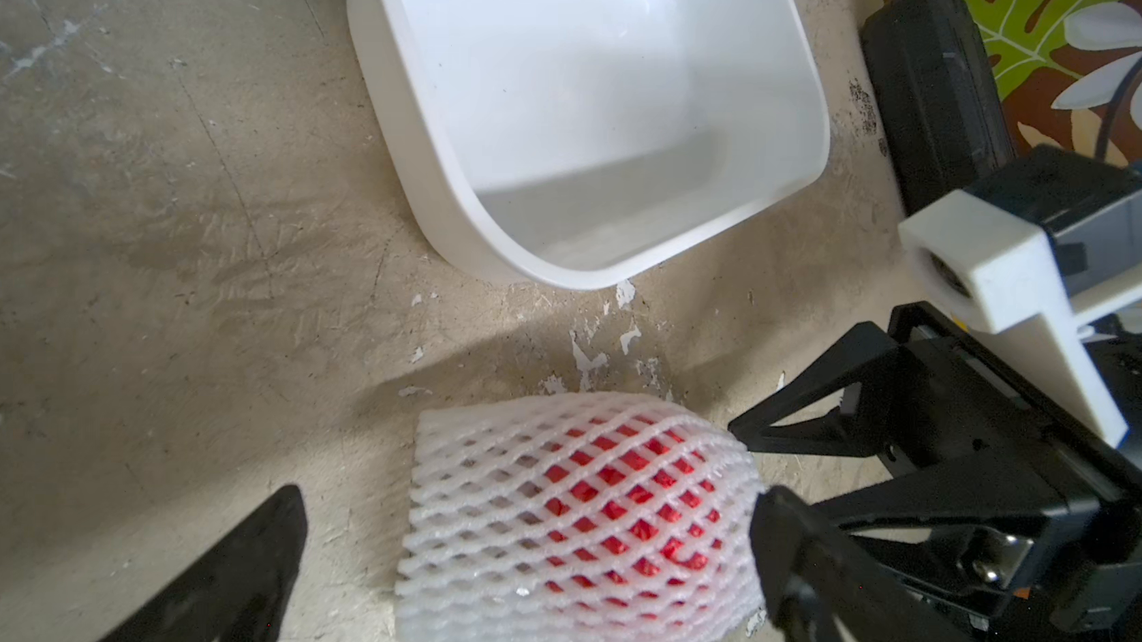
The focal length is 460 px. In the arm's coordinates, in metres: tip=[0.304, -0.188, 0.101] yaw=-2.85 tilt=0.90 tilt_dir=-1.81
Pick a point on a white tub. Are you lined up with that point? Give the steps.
White tub: pixel (579, 36)
Spot straight below the gripper: (406, 463)
Gap right in the image ≈ 0.080 m
Gap up in the image ≈ 0.200 m
Image right, in the arm's axes = (cos(yaw), sin(yaw)) = (cos(-2.85), sin(-2.85)) = (-0.958, -0.287)
Image up, in the arm's axes = (-sin(yaw), cos(yaw)) = (0.287, -0.958)
Move = gap right × image right + gap up × image up = 0.080 × (-0.958, -0.287) + 0.200 × (0.287, -0.958) = (-0.019, -0.215) m
Target = tip + move = (0.304, -0.188) + (-0.019, -0.215) = (0.285, -0.403) m
Distance to move = √((-0.019)² + (-0.215)²) = 0.216 m
Lined up (within 0.02 m)? 0.216 ≥ 0.02, so no
